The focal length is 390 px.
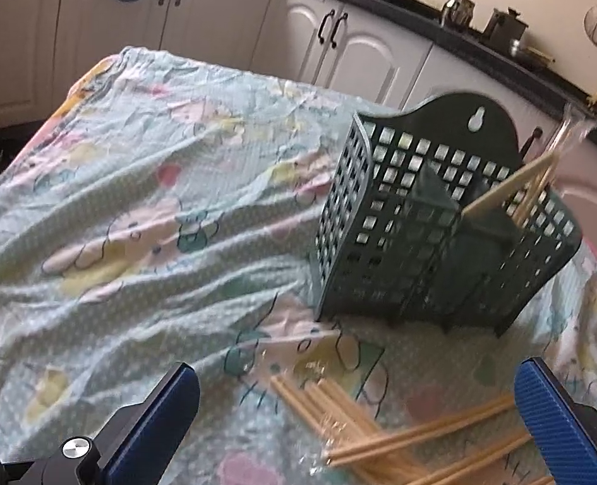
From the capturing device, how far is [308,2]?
1193mm

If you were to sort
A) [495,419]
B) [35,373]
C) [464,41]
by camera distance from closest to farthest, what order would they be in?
[35,373]
[495,419]
[464,41]

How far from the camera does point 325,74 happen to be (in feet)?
3.945

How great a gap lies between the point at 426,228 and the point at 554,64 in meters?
1.286

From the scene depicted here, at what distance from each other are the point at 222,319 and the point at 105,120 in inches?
11.43

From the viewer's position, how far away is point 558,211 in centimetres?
25.4

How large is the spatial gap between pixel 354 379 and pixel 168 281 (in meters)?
0.135

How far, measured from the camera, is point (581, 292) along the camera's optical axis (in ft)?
1.178

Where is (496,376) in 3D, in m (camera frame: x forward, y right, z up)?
(0.259, 0.151, -0.103)

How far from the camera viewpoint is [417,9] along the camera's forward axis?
1118 millimetres

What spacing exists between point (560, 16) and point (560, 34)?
0.231ft

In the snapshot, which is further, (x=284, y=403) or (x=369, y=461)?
(x=284, y=403)

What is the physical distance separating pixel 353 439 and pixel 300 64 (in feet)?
4.369

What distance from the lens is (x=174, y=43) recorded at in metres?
1.292

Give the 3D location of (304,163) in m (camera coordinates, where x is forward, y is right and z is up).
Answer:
(0.410, 0.005, 0.084)

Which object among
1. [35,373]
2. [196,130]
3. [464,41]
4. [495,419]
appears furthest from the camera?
[464,41]

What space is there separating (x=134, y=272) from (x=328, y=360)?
0.463 feet

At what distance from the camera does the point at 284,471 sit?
175 millimetres

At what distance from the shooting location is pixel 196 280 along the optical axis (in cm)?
25.7

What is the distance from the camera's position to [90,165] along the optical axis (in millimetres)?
318

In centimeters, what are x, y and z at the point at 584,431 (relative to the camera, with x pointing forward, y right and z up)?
(6.4, 6.5, -4.4)

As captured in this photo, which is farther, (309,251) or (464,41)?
(464,41)

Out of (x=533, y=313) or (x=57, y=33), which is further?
(x=57, y=33)
